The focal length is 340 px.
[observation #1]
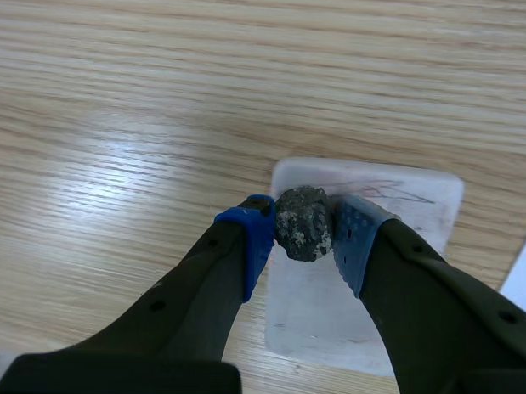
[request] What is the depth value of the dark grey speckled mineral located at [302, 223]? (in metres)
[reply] ~0.127 m
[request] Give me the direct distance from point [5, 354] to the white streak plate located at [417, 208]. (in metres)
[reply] ~0.300 m
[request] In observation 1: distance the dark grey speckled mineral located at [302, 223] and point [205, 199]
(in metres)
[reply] ~0.043 m
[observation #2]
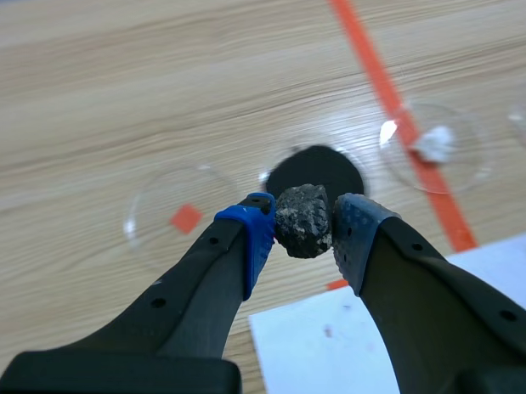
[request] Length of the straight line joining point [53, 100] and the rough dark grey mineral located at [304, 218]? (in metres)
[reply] ~0.297 m
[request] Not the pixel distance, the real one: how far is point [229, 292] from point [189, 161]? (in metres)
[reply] ~0.197 m
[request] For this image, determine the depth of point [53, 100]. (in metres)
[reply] ~0.313 m
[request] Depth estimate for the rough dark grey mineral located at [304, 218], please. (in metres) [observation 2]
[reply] ~0.130 m
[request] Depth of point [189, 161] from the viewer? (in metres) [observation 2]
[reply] ~0.285 m
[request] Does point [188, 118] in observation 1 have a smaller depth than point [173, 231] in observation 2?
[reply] yes
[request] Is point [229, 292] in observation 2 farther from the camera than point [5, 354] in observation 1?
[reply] no
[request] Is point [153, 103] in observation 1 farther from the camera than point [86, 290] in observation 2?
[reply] no
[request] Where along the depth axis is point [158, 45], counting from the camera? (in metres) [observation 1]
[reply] ~0.115 m
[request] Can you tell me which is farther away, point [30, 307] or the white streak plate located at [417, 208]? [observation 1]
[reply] point [30, 307]
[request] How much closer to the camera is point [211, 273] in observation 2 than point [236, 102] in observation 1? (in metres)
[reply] 0.031 m
